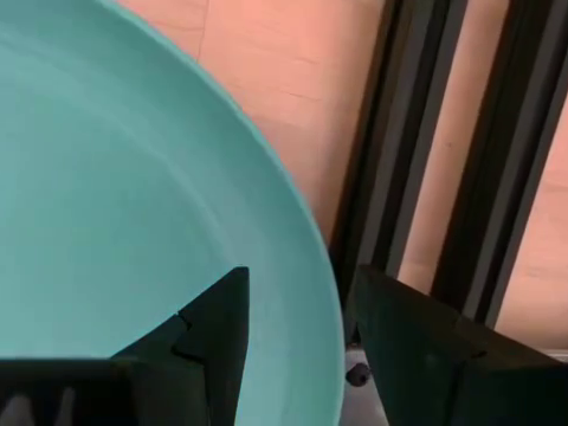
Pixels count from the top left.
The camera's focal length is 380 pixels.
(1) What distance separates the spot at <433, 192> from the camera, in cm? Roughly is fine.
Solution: Approximately 18 centimetres
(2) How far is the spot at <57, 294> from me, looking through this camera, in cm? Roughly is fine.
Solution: Approximately 14 centimetres
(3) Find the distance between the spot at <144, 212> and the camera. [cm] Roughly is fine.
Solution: Approximately 14 centimetres
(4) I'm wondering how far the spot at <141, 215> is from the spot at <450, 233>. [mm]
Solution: Approximately 143 millimetres
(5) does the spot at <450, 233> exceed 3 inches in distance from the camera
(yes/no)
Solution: Yes
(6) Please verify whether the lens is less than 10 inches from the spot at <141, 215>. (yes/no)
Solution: Yes
